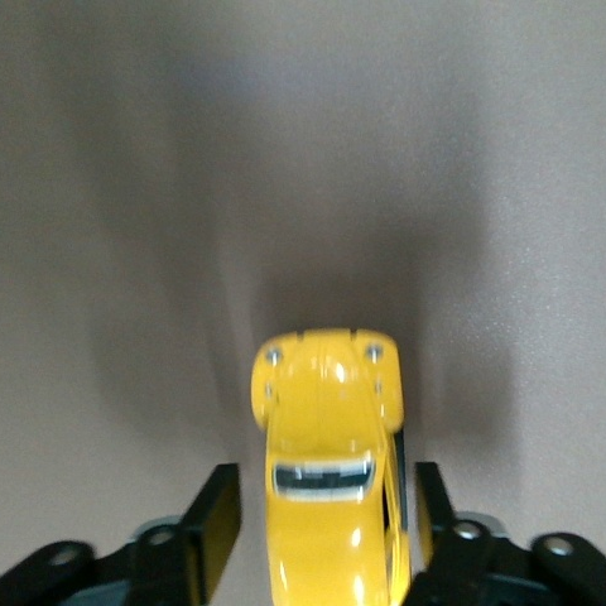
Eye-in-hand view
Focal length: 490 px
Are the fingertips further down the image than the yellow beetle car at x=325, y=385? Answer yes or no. yes
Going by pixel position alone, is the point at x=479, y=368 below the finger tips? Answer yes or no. no
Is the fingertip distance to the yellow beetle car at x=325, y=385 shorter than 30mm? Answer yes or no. no
